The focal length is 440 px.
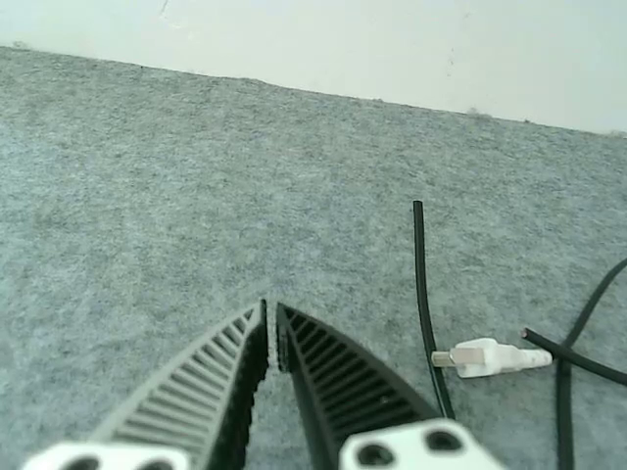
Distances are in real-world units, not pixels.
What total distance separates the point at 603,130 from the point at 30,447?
1.424 ft

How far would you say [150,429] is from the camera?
7.9cm

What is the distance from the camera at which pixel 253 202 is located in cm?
26.5

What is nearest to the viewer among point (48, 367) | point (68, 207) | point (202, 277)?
point (48, 367)

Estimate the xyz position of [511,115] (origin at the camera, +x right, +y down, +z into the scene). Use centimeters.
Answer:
(16.6, -10.0, 36.9)

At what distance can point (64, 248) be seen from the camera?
0.224m

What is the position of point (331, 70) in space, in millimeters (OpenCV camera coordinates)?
(16, -136, 365)

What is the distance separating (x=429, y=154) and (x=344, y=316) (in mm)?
164

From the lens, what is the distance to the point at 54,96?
12.90 inches

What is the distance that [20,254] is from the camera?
21.9 cm

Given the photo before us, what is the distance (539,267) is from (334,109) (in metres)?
0.195

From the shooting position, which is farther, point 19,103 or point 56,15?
point 56,15

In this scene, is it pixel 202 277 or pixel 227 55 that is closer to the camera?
pixel 202 277

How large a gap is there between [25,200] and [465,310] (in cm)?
24.4

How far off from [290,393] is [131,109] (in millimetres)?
247

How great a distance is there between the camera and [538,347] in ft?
0.695

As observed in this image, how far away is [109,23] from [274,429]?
34.8 centimetres

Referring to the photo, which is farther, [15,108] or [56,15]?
[56,15]

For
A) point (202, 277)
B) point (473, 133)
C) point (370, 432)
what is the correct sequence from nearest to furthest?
point (370, 432) → point (202, 277) → point (473, 133)

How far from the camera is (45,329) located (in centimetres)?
19.1

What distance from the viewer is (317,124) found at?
336 mm

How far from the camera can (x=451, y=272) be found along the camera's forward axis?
24.0cm

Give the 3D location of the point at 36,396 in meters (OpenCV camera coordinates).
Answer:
(-0.106, 0.062, 0.170)
